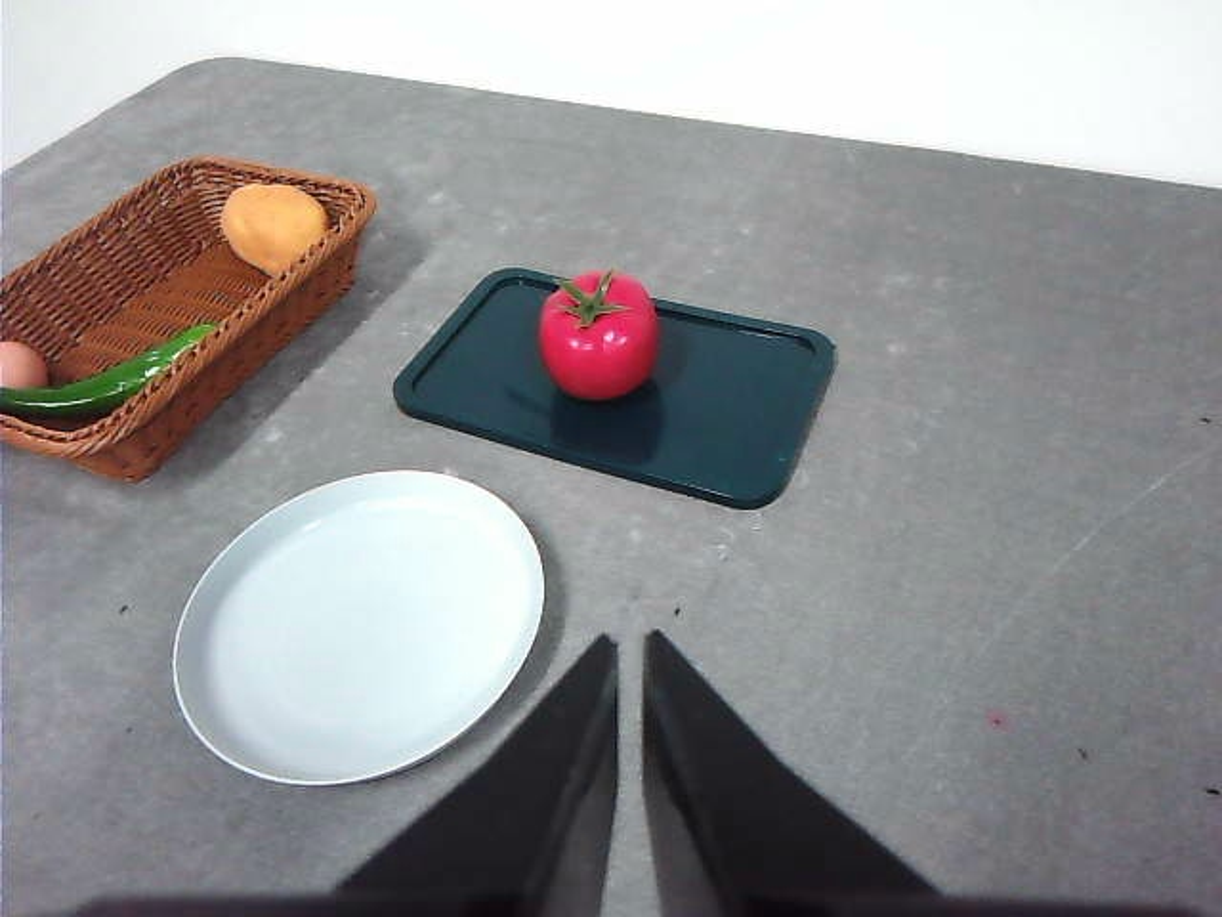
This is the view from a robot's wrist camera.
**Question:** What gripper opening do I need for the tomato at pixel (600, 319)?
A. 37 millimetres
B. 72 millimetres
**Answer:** B. 72 millimetres

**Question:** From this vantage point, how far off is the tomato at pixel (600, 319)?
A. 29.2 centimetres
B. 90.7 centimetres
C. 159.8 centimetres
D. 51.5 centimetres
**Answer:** D. 51.5 centimetres

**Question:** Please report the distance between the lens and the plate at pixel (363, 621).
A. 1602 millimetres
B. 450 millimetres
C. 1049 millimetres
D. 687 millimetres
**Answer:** B. 450 millimetres

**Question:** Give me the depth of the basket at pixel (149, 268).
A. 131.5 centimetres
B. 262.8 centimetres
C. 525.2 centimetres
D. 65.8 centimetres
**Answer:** D. 65.8 centimetres

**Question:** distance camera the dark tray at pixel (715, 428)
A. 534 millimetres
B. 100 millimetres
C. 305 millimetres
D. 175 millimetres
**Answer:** A. 534 millimetres

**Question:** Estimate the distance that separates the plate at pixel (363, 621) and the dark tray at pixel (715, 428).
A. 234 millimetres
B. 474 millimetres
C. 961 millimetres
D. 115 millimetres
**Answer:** A. 234 millimetres

